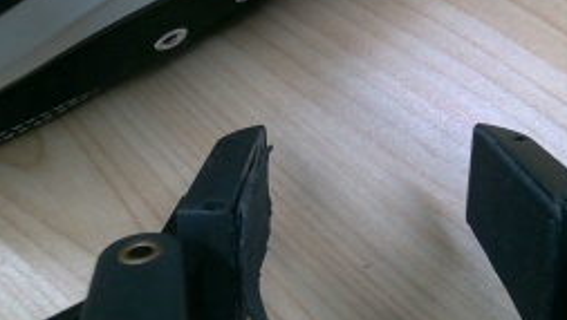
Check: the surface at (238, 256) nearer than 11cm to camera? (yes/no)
yes

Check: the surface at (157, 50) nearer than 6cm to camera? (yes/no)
no

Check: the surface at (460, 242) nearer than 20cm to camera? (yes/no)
yes

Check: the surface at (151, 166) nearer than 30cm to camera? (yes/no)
yes

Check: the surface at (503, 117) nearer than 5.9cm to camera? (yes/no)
no

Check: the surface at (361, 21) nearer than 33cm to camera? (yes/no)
yes

